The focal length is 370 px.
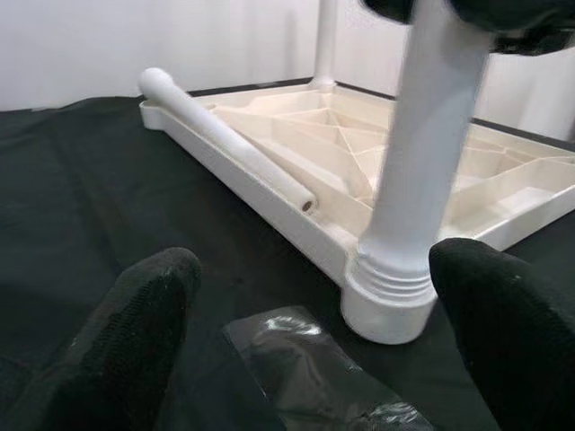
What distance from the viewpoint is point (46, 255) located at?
251 mm

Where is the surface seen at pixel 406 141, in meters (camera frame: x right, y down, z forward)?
(0.048, -0.031, 0.153)

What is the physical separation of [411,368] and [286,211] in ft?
0.408

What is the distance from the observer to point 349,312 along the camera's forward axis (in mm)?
198

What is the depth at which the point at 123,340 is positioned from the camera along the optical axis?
0.206 feet

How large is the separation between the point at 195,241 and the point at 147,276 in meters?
0.202

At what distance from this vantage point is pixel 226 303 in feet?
0.721

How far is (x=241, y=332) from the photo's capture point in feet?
0.660

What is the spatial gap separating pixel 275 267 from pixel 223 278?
3.6 centimetres

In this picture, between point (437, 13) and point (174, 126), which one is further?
point (174, 126)

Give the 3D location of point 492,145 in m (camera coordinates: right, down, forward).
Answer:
(0.216, -0.074, 0.391)

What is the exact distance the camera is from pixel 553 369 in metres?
0.060

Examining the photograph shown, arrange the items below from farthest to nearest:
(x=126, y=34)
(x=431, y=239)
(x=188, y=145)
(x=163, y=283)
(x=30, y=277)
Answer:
(x=126, y=34) → (x=188, y=145) → (x=30, y=277) → (x=431, y=239) → (x=163, y=283)

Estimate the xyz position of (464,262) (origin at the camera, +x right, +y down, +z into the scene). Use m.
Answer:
(0.042, 0.012, 0.088)

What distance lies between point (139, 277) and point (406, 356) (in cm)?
16.3

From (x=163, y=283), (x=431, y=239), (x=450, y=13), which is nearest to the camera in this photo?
(x=163, y=283)

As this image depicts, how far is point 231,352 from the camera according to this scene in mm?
189

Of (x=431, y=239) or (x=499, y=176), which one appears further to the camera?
(x=499, y=176)

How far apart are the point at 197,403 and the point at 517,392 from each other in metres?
0.139

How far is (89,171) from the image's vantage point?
376mm

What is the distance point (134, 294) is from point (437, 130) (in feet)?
0.413

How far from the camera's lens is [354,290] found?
18.7cm

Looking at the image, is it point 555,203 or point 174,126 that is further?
point 174,126
